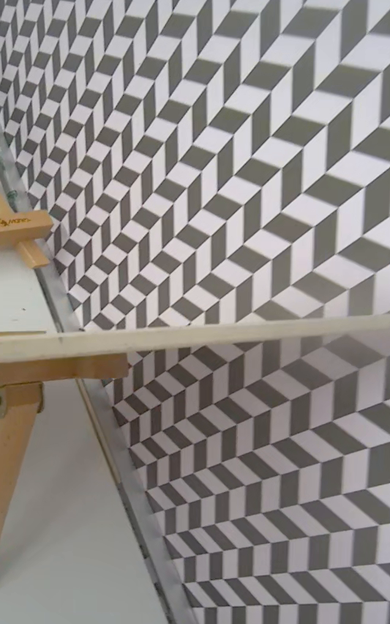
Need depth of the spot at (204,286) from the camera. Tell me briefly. Estimated at 41.1 cm.
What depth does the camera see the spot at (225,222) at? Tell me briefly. Its depth is about 38.7 cm.
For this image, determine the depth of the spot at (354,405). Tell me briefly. Depth: 33.2 cm.
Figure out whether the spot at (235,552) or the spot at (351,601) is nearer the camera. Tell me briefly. The spot at (351,601) is closer to the camera.
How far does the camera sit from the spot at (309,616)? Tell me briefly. 37.8 cm.
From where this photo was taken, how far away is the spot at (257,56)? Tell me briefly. It's roughly 34.3 cm from the lens.
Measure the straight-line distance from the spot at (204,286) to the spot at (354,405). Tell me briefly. That's roughly 14.6 cm.
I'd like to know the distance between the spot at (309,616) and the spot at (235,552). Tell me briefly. Estimated: 7.1 cm.
